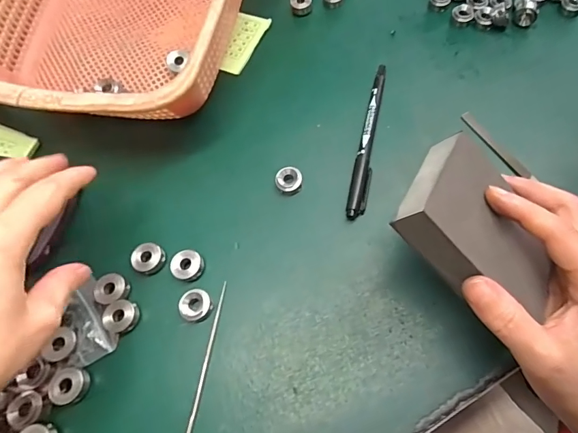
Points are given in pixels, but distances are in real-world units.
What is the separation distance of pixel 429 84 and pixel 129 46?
26.5cm

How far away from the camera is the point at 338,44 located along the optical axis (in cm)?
34.9

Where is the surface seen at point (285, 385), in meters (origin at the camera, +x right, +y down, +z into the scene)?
(0.000, 0.102, 0.265)

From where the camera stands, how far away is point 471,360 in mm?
253

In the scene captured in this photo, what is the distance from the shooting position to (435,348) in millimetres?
258

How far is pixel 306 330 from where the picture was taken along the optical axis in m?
0.28

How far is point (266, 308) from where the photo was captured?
28.4 centimetres

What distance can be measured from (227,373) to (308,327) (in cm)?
5.6

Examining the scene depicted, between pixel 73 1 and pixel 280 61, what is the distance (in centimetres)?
20.5

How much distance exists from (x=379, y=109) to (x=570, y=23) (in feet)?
0.66

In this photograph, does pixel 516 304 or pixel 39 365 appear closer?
pixel 516 304

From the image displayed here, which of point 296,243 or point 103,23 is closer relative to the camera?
point 296,243

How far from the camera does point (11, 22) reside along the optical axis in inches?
14.62

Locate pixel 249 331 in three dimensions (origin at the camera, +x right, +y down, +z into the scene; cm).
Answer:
(-2.3, 7.3, 28.0)

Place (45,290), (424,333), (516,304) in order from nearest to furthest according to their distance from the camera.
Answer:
(516,304)
(45,290)
(424,333)

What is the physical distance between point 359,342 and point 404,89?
0.20m

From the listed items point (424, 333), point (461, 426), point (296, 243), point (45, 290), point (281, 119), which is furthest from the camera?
point (461, 426)

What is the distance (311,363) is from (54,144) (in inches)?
10.45

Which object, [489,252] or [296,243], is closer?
[489,252]

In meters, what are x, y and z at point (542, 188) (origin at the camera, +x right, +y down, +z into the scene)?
(0.147, -0.016, 0.221)

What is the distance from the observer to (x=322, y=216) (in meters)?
0.30

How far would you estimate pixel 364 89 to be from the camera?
1.066 feet

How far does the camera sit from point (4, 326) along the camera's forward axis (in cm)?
20.3
